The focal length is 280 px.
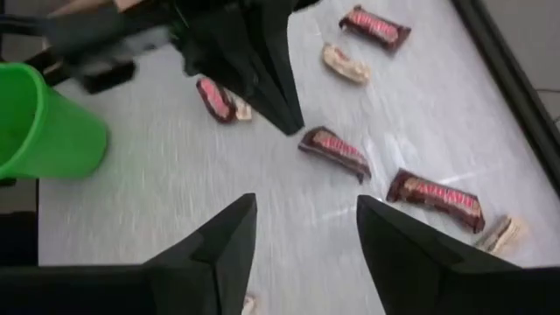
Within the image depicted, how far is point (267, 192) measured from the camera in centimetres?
38.7

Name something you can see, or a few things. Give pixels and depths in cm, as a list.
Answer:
- dark bar (435, 196): 30.4 cm

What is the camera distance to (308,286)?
34.5 cm

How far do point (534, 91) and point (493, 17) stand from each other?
0.341 ft

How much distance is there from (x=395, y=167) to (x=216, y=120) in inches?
10.36

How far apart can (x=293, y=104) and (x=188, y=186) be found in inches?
11.82

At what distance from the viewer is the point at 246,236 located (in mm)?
88

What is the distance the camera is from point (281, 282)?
35.5 centimetres

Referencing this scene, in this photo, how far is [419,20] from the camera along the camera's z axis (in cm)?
37.8

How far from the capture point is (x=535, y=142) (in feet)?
1.003

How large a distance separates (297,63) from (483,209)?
298 millimetres

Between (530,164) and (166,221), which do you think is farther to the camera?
(166,221)

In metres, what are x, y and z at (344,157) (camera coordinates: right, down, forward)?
(0.077, -0.001, 0.344)

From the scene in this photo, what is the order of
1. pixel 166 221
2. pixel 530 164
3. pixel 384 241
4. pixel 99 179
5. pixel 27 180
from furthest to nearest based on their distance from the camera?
pixel 27 180, pixel 99 179, pixel 166 221, pixel 530 164, pixel 384 241

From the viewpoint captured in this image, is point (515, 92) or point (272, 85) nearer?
point (272, 85)

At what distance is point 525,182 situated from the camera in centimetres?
30.4

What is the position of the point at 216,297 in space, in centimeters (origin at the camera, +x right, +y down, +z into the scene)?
(-1.4, 3.0, 6.2)

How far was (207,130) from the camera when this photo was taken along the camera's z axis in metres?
0.437
